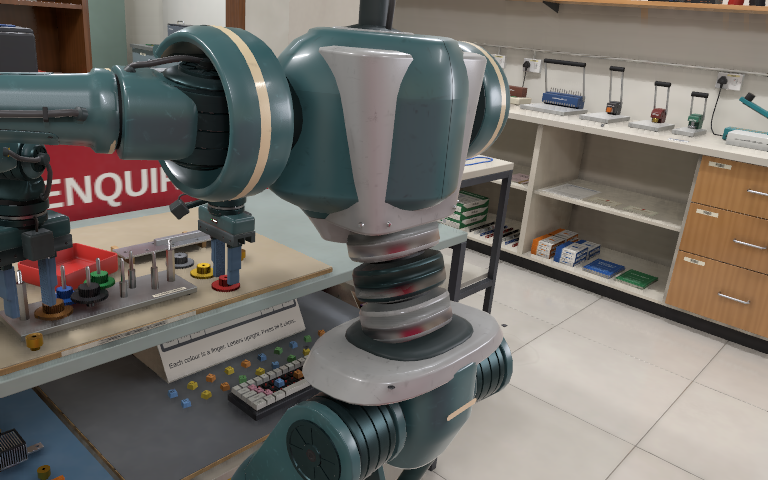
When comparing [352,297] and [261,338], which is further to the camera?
[352,297]

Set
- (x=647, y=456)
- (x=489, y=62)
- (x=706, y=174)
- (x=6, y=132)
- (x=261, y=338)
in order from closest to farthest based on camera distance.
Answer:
(x=6, y=132), (x=489, y=62), (x=261, y=338), (x=647, y=456), (x=706, y=174)

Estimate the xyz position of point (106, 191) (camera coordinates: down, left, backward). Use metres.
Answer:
(-0.119, 0.682, -1.529)

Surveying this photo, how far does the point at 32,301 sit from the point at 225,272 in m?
0.331

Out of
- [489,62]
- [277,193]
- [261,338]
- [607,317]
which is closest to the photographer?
[277,193]

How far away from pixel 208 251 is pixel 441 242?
561 mm

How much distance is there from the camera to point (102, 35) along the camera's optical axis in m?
5.614

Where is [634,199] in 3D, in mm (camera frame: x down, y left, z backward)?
(-218, -1346, -3342)

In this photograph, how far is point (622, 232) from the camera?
141.62 inches

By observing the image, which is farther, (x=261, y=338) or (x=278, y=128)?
(x=261, y=338)

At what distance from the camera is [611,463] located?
1957mm

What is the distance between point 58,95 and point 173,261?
59.0 cm

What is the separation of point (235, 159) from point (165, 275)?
2.029 feet

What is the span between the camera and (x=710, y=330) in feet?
9.526

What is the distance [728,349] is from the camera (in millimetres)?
2775

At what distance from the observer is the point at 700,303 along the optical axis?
284.5 centimetres

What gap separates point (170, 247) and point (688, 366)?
7.501 feet

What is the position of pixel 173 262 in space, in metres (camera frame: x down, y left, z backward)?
(0.040, 0.376, -1.110)

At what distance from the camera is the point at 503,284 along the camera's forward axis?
3270 millimetres

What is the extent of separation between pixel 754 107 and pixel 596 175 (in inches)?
36.66

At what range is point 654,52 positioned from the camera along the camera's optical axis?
10.864 ft

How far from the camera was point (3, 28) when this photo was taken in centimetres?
146.0

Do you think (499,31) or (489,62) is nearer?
(489,62)
